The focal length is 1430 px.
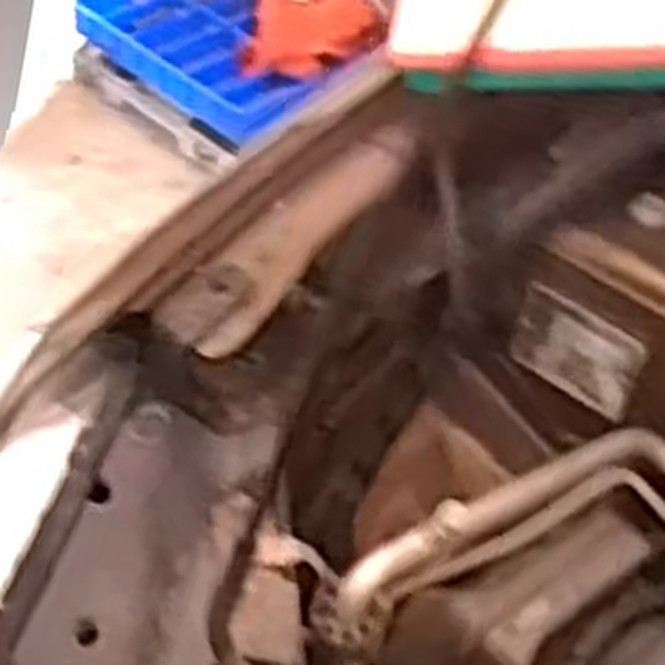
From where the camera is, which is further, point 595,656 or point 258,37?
point 258,37

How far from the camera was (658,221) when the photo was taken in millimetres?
868

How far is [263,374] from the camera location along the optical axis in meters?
0.879

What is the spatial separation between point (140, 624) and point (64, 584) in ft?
0.149

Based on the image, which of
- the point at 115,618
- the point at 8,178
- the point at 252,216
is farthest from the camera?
the point at 8,178

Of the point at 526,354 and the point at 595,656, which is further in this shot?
the point at 526,354

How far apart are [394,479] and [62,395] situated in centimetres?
23.5

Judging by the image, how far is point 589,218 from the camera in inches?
34.81

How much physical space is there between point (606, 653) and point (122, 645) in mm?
251

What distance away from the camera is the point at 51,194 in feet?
7.595

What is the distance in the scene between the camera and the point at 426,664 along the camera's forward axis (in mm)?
804

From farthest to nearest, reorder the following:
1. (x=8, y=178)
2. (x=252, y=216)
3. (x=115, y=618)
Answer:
(x=8, y=178) > (x=252, y=216) > (x=115, y=618)

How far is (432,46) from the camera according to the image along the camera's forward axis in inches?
35.53

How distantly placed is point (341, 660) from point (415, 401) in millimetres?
206

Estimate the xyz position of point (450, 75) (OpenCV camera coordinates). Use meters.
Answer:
(0.071, -0.156, 0.878)

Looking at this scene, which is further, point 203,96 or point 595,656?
point 203,96

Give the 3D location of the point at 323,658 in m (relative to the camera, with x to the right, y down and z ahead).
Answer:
(-0.005, 0.179, 0.778)

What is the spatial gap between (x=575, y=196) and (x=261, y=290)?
20.3 cm

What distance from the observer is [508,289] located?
2.993 ft

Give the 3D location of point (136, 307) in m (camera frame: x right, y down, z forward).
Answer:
(-0.111, -0.014, 0.807)

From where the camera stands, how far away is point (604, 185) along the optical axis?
2.912 feet

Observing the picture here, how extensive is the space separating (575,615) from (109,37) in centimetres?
181.5

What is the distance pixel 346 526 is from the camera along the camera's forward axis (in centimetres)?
91.0
